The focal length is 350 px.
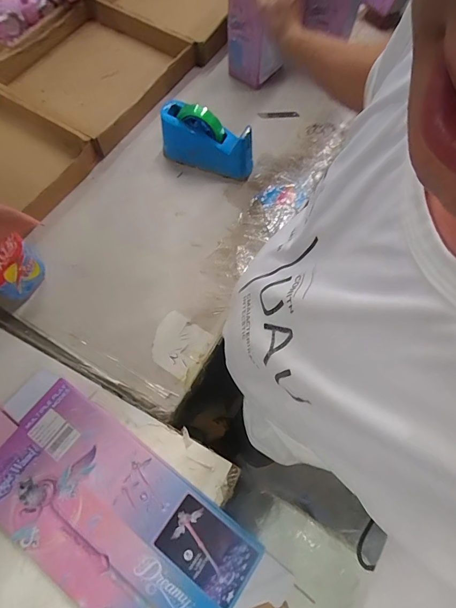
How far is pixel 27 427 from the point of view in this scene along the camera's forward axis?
22.01 inches

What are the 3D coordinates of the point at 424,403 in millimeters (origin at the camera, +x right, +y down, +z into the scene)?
(96, 48, 169)

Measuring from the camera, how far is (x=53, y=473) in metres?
0.534

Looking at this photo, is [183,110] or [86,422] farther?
[183,110]

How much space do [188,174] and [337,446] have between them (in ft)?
2.252

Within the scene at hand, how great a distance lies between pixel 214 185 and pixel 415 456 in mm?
698

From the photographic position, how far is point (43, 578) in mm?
498

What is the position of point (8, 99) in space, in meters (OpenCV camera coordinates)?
(-0.495, -0.461, 0.785)

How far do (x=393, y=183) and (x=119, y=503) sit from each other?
0.548 m

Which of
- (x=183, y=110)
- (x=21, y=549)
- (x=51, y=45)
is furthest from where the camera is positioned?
(x=51, y=45)

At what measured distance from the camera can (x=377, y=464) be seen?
0.209 m

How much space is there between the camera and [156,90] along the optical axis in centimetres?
81.6

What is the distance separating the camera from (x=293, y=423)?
0.321 metres

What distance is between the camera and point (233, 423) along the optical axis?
48.75 inches

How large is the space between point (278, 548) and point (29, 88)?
1179mm

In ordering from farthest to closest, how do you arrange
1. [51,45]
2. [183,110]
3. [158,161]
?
[51,45] > [158,161] > [183,110]

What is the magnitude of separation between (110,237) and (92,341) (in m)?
0.224

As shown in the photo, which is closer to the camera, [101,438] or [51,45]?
[101,438]

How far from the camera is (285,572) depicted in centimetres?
49.2

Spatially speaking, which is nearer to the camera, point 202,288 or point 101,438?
point 101,438

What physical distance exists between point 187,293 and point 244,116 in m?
0.492

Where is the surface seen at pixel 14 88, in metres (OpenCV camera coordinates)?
(-0.512, -0.517, 0.834)

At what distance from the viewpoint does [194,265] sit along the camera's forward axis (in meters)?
0.694
